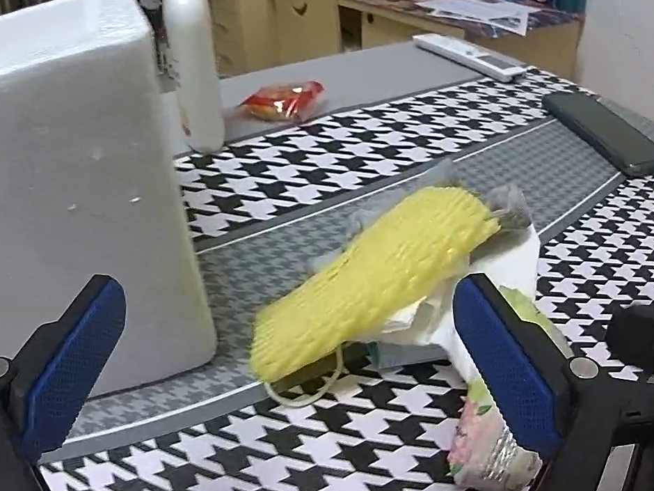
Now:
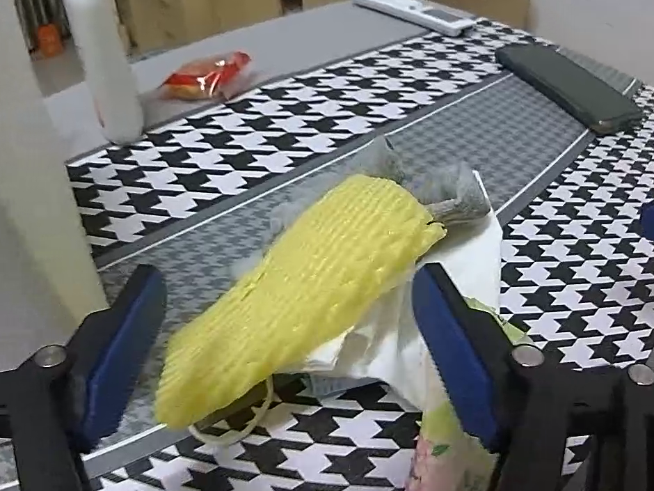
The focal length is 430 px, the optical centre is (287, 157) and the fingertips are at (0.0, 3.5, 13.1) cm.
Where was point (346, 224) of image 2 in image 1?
[416, 224]
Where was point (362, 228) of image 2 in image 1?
[432, 224]
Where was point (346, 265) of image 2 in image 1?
[418, 253]
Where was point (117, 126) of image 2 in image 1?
[202, 136]
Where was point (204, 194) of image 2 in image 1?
[283, 202]
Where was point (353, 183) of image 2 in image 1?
[424, 193]
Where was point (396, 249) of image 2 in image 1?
[464, 235]
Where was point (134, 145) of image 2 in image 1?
[216, 155]
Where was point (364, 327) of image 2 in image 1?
[433, 299]
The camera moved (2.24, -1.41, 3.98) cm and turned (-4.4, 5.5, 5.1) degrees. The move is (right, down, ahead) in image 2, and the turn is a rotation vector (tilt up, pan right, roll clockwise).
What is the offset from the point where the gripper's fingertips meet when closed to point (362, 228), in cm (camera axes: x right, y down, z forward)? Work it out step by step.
Same point in image 1: (432, 224)
Lens distortion: small
With the camera's turn undone = (432, 224) rotated by (4.4, -5.5, -5.1) degrees = (390, 178)
Disparity in y = 178 − 228 = -50 px
Pixels from centre = 178 − 157 = 21 px
Depth = (focal length × move down − pixels from centre × move ahead) ÷ disparity = (430 × (-1.41) − 21 × 3.98) ÷ (-50) = (-606.3 − 83.58) ÷ (-50) = -689.88 ÷ (-50) = 13.8 cm
Right of the camera = (x − centre x) × depth ÷ focal length = (362 − 287) × 13.8 ÷ 430 = 2.4 cm
Down from the camera = (y − centre y) × depth ÷ focal length = (228 − 157) × 13.8 ÷ 430 = 2.3 cm
From the fingertips = (right, down, depth) − fingertips = (2.4, 2.3, 13.8) − (0.0, 3.5, 13.1) = (2.4, -1.2, 0.7) cm
Between the fingers? maybe
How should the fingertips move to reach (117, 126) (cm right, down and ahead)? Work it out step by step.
Same point in image 1: (202, 136)
Lens distortion: too large to triangulate
Depth by eye ≈ 31.8 cm
Right of the camera ≈ -13.3 cm
Down from the camera ≈ -2.4 cm
From the fingertips = (right, down, depth) − fingertips = (-13.3, -2.4, 31.8) − (0.0, 3.5, 13.1) = (-13.3, -5.9, 18.7) cm
Between the fingers? no
